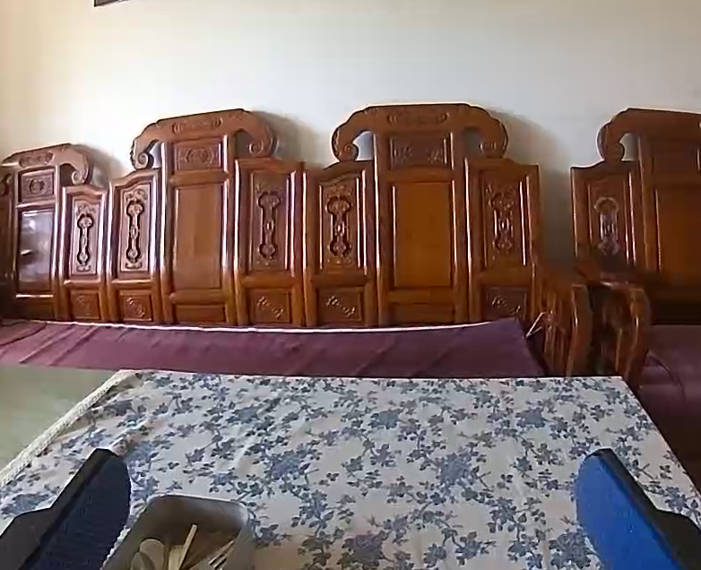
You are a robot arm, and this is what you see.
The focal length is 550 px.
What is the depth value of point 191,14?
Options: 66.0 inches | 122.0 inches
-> 66.0 inches
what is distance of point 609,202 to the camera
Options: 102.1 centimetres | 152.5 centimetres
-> 152.5 centimetres
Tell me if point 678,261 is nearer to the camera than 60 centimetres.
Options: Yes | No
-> No
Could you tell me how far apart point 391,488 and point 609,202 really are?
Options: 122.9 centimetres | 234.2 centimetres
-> 122.9 centimetres
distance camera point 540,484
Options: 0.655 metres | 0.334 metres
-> 0.655 metres
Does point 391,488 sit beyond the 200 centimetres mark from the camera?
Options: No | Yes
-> No
